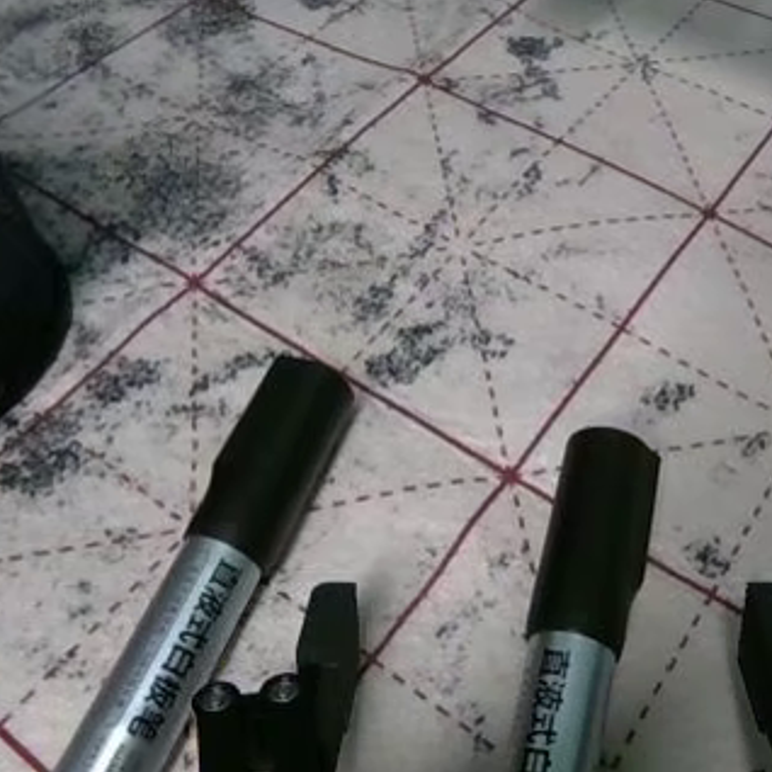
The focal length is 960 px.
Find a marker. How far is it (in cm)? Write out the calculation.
Pixel: (277, 455)
Opposite edges: (142, 622), (217, 662)
Span in pixels = sqrt((217 - 142)**2 + (662 - 622)**2) = 85 px
Real span ~ 1.6 cm
Distance = focal length * real span / span in pixels = 960 * 1.6 / 85 = 18.1 cm
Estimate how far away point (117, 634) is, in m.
0.191
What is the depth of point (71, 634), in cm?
19.1
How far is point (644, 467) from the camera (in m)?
0.199
